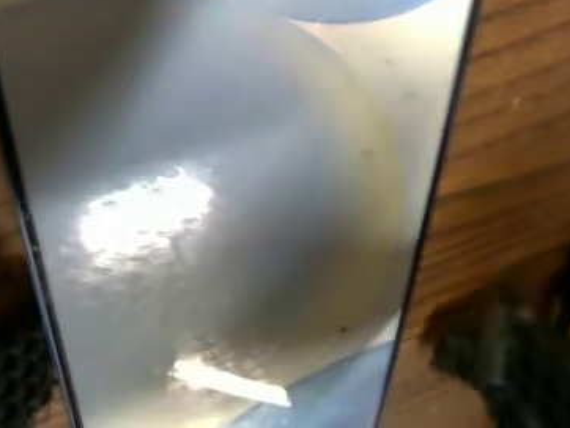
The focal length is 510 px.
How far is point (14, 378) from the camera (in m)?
0.08
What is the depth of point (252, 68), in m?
0.07
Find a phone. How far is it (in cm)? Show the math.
Position in the image: (233, 145)
Endpoints: (3, 144), (444, 144)
Apparent size = 444 - 3 = 441 px
True size ~ 6.3 cm
Depth = focal length * true size / apparent size = 510 * 6.3 / 441 = 7.3 cm
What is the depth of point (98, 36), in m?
0.07
